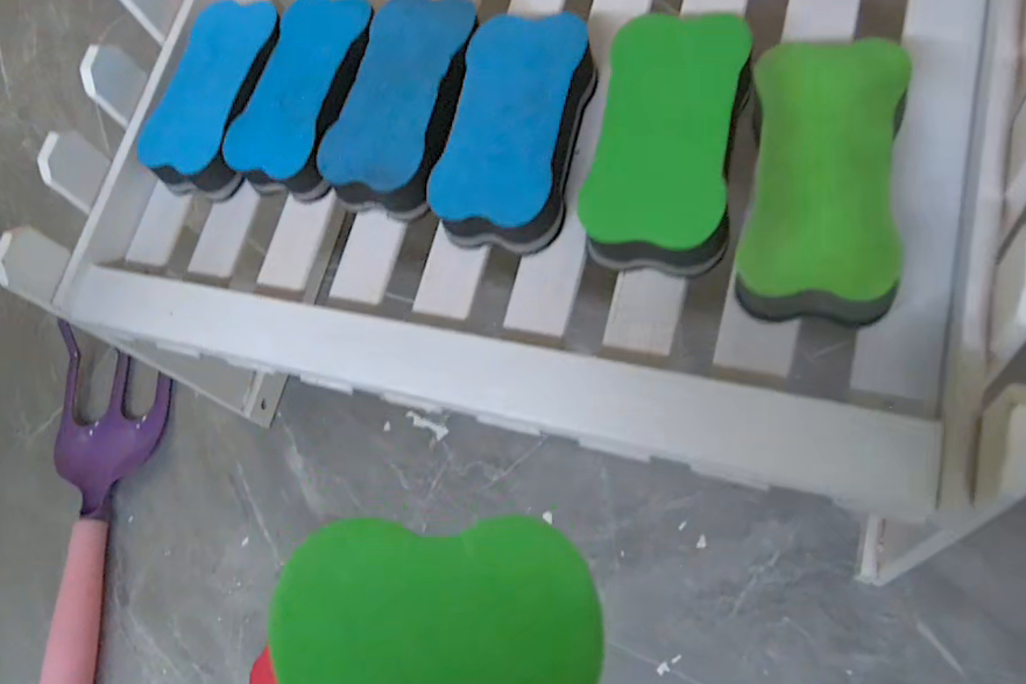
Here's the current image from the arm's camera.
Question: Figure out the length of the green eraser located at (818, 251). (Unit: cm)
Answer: My estimate is 7.0 centimetres.

